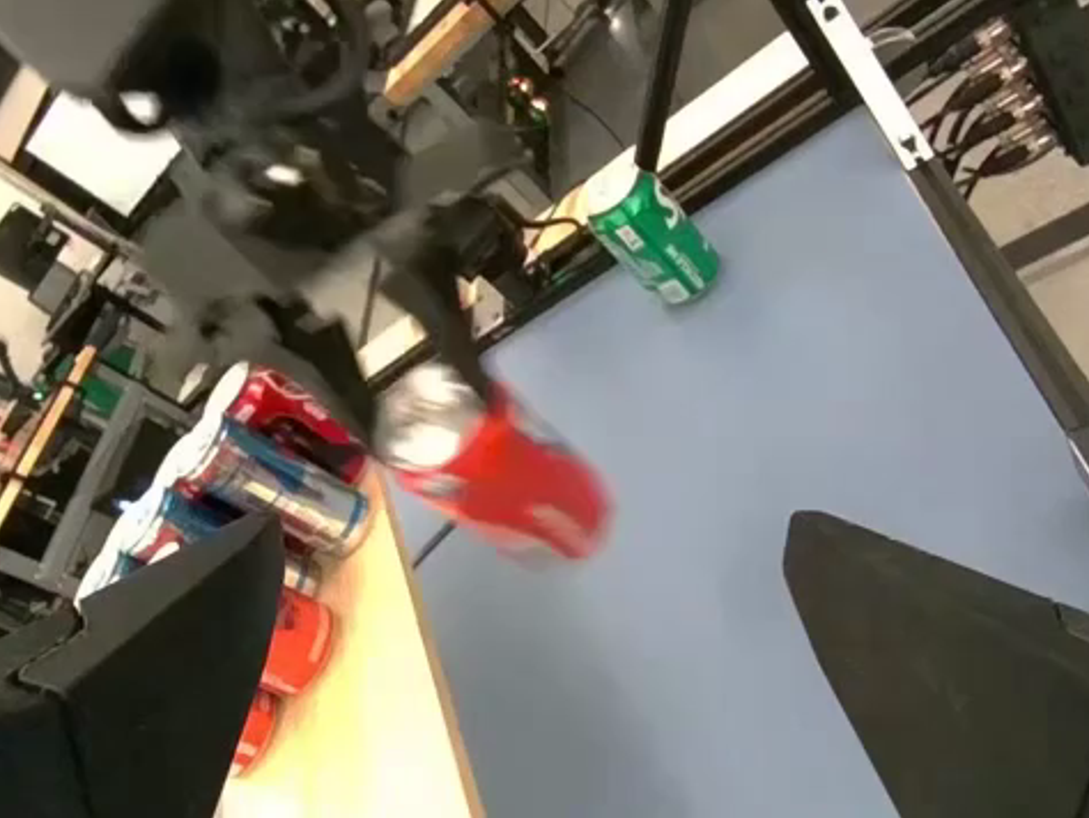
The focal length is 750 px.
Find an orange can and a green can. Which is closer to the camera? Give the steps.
Orange can: at (299, 653), depth ≈ 51.6 cm
Green can: at (639, 224), depth ≈ 65.0 cm
Comparison: 51.6 < 65.0
Answer: orange can
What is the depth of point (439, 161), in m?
0.293
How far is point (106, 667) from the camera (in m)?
0.064
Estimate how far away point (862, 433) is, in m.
0.509
